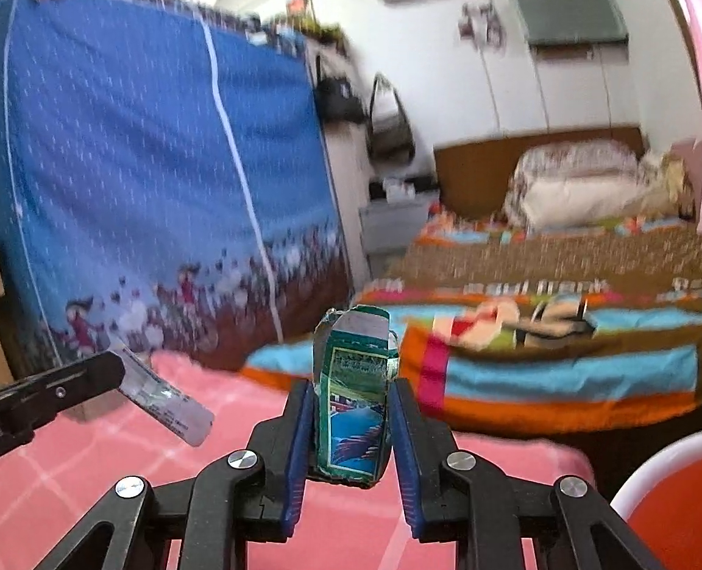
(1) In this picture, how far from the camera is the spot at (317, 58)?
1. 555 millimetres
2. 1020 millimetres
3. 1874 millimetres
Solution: 3
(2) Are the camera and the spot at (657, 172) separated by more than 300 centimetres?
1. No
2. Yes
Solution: 1
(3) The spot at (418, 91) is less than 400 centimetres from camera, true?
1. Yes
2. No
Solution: 1
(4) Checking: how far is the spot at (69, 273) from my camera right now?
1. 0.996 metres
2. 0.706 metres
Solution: 2
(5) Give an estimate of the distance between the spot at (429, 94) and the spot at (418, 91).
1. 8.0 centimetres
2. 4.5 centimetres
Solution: 1
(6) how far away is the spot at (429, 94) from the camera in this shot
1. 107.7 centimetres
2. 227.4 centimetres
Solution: 2
